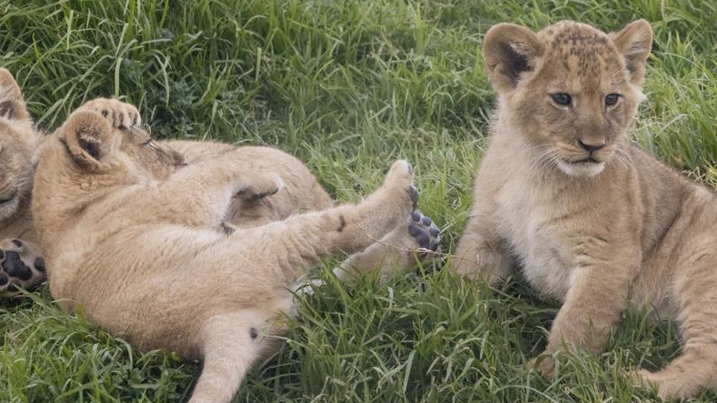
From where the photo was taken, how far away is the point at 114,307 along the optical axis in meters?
10.3

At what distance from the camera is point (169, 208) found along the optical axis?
36.8 feet

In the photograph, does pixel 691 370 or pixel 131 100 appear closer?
pixel 691 370

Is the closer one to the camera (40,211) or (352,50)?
(40,211)

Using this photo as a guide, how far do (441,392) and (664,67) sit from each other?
4.58 meters

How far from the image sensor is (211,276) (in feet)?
33.0

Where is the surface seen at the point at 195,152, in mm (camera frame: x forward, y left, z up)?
(12696, 796, 238)

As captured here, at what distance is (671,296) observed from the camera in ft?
34.1

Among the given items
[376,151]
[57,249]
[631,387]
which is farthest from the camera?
[376,151]

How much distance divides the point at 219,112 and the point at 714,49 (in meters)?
2.75

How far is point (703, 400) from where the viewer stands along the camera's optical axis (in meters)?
9.44

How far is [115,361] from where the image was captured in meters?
10.0

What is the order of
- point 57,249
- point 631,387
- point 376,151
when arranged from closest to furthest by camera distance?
1. point 631,387
2. point 57,249
3. point 376,151

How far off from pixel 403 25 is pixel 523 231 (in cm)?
392

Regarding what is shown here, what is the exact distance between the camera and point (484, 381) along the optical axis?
967 cm

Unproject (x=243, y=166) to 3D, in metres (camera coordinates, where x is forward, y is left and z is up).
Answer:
(11.78, 0.52, 0.16)

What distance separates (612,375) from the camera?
375 inches

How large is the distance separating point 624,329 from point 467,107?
3.91 metres

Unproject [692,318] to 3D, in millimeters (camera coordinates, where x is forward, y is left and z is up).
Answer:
(9999, -1287, -450)

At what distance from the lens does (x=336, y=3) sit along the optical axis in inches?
567

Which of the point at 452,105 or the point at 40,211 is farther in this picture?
the point at 452,105

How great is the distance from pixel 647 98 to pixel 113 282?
12.4 ft

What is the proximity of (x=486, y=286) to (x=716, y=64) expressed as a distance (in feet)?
10.9
